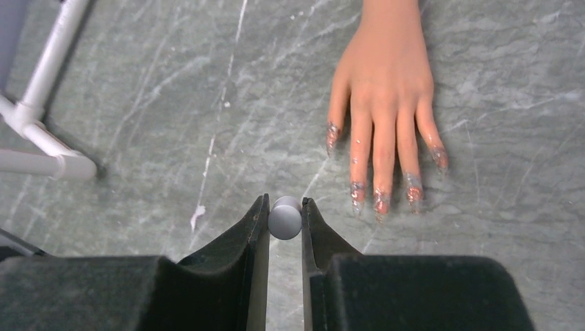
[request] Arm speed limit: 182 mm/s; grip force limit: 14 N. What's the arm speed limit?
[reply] 182 mm/s
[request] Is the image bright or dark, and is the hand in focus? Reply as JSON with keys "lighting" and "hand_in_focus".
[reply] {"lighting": "bright", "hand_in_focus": true}
[request] Which sits closer to the camera, the point at (x=284, y=219) or pixel (x=348, y=172), in this frame?
[reply] The point at (x=284, y=219).
[request] how far away is pixel (x=112, y=169) from the camera in this shot
[reply] Depth: 0.413 m.
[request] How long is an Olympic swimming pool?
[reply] An Olympic swimming pool is 50 metres long.
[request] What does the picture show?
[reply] A dark gripper holds a light grey, round-ended object above a grey marbled surface, with an artificial-looking hand with glittery nails nearby and white tubing at the left.
[request] Estimate how far pixel (x=39, y=242) lies from the point at (x=284, y=219) in the physical scene.
[reply] roughly 0.524 m
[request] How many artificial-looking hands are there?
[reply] Just one.
[request] Judging by depth only, is pixel (x=463, y=214) nearer to the viewer than pixel (x=14, y=179)? Reply YES or NO.
[reply] YES
